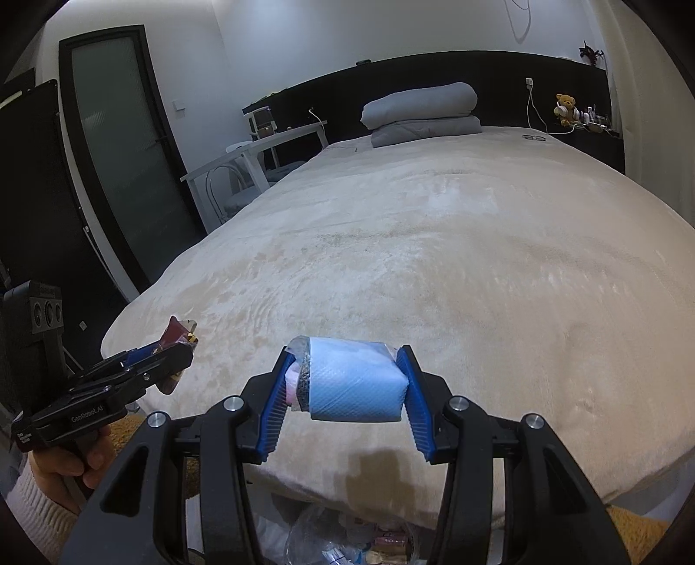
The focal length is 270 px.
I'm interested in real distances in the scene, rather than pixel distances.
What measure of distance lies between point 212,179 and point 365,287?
1.623 metres

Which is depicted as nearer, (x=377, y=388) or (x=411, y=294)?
(x=377, y=388)

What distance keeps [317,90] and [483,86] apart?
4.048 ft

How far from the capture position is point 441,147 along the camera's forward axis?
954 millimetres

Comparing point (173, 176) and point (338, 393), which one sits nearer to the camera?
point (338, 393)

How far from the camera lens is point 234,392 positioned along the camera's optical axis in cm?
27.2

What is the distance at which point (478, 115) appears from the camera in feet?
4.555

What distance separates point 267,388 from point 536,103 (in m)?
2.171

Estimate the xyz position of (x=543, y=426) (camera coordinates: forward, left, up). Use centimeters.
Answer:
(5.9, -6.4, -4.4)

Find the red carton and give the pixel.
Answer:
(175,337)

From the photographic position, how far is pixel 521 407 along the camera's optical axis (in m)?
0.170

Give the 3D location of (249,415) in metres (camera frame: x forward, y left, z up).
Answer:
(0.075, 0.030, -0.041)

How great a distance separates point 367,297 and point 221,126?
83.75 inches

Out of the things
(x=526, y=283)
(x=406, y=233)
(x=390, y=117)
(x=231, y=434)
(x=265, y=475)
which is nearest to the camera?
(x=231, y=434)

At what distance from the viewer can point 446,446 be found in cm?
6.2

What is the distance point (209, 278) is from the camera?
49.7cm

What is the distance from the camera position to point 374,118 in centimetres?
130.3

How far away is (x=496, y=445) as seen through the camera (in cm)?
6.1
